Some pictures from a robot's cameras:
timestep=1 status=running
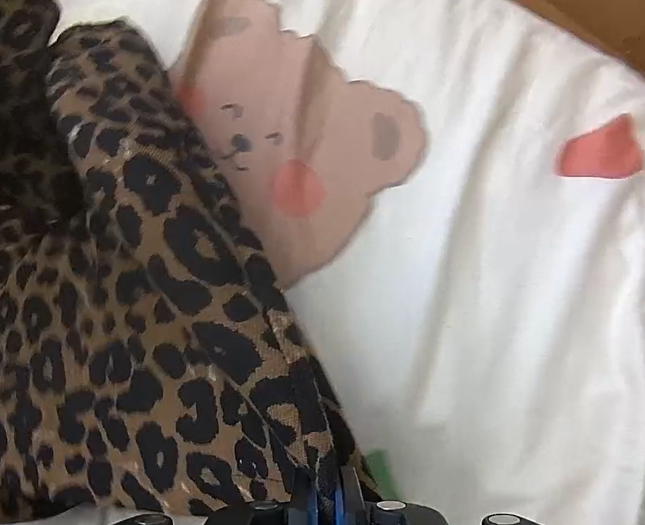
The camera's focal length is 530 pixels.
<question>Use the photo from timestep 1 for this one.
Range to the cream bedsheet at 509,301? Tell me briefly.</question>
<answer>Around 31.5cm.</answer>
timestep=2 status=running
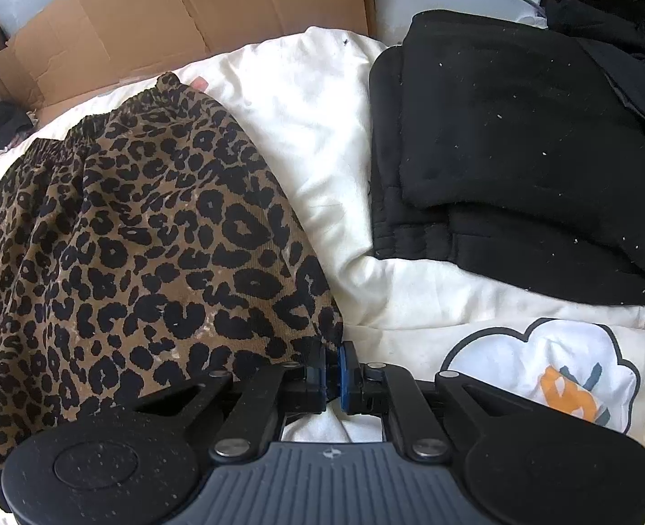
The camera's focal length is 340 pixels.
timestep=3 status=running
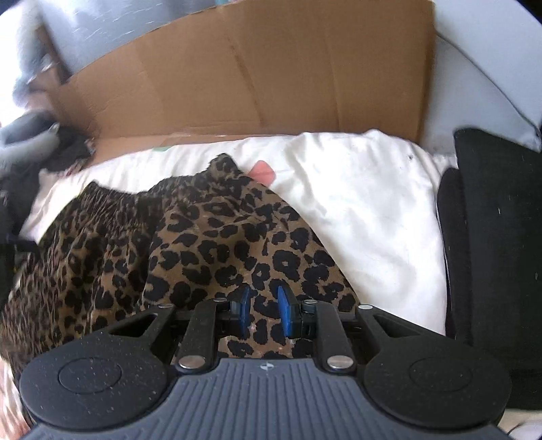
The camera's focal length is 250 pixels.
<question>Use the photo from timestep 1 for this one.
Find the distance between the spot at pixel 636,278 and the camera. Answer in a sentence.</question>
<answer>I'd estimate 31.5cm.</answer>
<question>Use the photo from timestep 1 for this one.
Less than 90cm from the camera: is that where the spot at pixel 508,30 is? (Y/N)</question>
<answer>Y</answer>
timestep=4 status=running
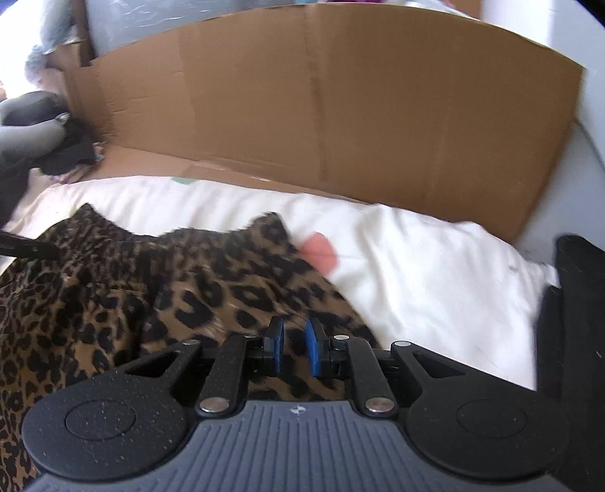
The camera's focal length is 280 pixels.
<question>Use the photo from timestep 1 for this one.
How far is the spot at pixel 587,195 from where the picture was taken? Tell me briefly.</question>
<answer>About 33.6cm.</answer>
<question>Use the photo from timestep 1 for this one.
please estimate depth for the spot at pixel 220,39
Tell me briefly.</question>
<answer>About 38.3cm.</answer>
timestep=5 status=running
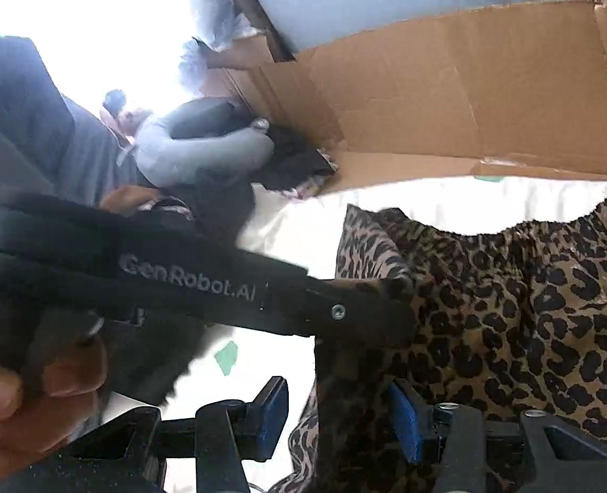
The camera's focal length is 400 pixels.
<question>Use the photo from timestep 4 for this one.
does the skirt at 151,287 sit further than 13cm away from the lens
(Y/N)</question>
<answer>Y</answer>
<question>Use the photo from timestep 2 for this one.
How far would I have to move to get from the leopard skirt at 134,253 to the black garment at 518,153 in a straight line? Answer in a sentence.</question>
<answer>It's about 28.2cm.</answer>
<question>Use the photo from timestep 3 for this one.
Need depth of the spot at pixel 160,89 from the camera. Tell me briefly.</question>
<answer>Approximately 38.3cm.</answer>
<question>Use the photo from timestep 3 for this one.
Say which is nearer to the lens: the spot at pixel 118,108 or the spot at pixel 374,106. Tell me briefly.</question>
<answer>Closer: the spot at pixel 374,106</answer>
